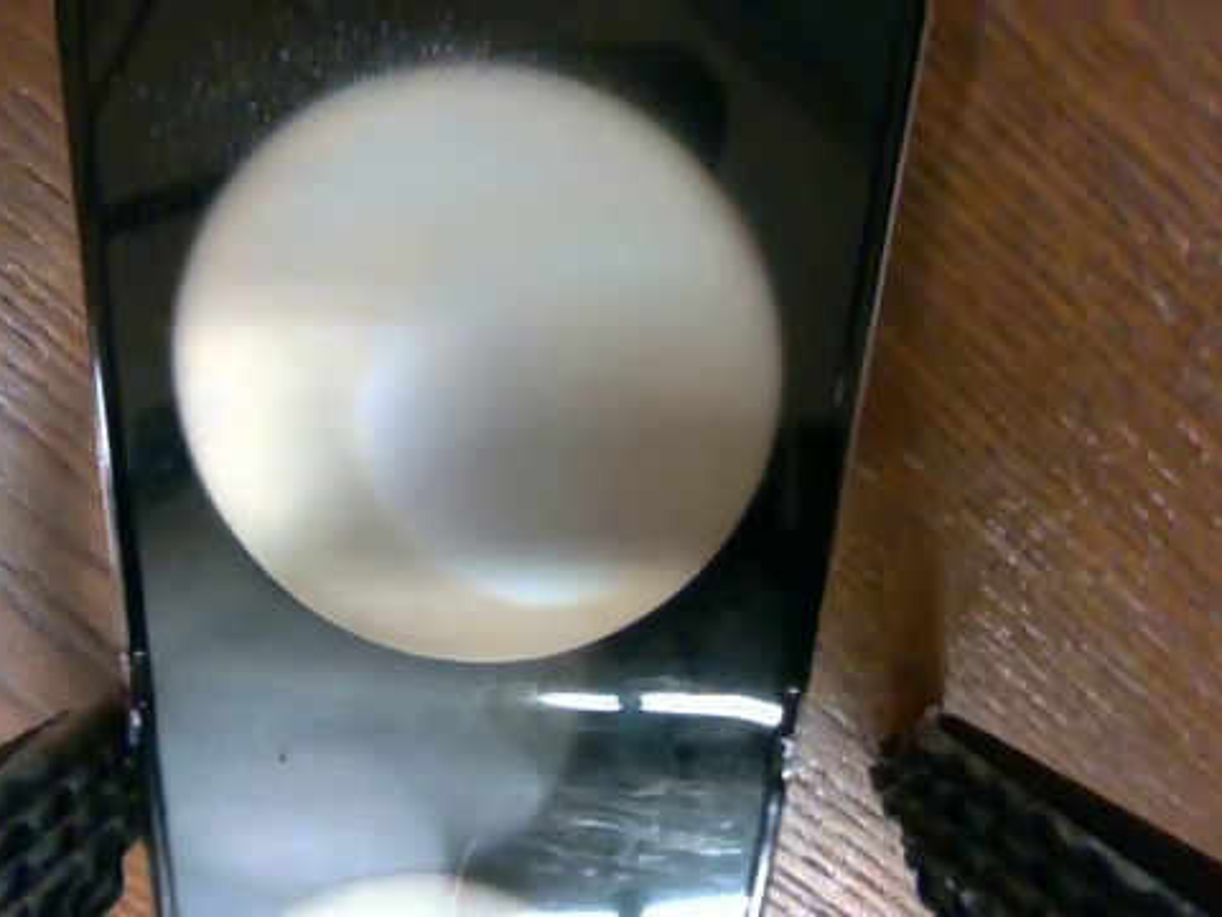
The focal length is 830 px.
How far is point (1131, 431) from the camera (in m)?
0.087
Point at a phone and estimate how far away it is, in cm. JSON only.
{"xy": [563, 780], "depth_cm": 8.8}
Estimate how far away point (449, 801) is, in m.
0.088
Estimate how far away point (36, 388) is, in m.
0.086
